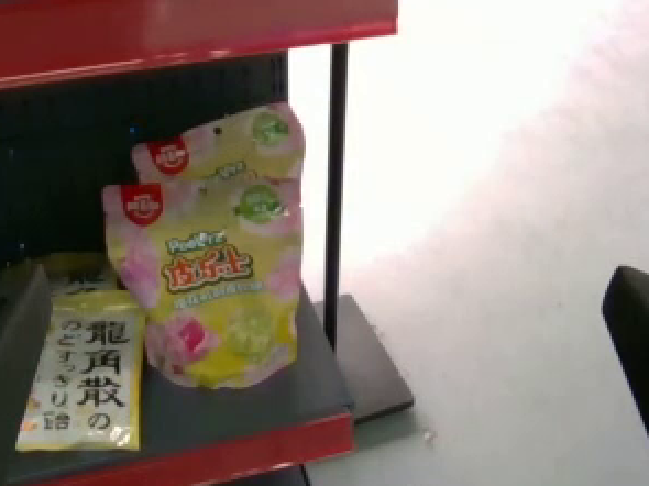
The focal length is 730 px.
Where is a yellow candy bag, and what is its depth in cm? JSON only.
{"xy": [199, 236], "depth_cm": 63.8}
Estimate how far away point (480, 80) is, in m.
2.056
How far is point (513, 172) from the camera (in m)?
1.801
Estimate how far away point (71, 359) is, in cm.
72.3
